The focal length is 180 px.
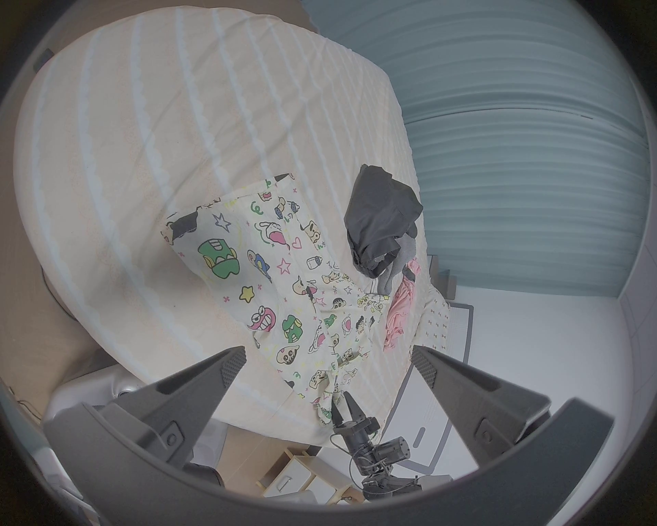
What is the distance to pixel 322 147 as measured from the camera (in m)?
0.360

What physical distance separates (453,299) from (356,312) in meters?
1.671

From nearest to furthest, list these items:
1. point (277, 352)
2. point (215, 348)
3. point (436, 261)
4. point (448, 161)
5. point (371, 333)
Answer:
1. point (215, 348)
2. point (277, 352)
3. point (371, 333)
4. point (448, 161)
5. point (436, 261)

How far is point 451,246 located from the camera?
5.044 feet

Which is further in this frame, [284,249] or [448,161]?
[448,161]

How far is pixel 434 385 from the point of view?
6.9 cm

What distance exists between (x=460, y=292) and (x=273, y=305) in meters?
2.107

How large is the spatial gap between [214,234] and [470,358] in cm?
178.5

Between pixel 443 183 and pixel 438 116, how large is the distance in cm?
52.1

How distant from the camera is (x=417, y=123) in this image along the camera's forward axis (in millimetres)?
1020

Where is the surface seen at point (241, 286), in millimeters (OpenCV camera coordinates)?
(-102, 27, 198)

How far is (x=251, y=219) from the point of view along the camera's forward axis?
9.65 inches

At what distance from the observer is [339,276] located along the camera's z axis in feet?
1.341

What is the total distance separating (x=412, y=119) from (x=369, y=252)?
130.2 centimetres

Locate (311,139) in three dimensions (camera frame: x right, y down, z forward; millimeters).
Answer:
(-34, -263, 331)

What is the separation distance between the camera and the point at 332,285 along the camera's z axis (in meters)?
0.393

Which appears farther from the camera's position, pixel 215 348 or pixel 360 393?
pixel 360 393

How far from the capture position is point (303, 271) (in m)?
0.332

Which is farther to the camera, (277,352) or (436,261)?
(436,261)

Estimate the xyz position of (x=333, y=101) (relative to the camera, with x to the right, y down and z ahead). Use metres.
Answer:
(0.016, -0.436, 0.377)

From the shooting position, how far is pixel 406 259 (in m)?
0.551

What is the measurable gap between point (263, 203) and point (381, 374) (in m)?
0.851

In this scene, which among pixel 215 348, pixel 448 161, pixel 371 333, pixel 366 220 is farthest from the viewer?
pixel 448 161
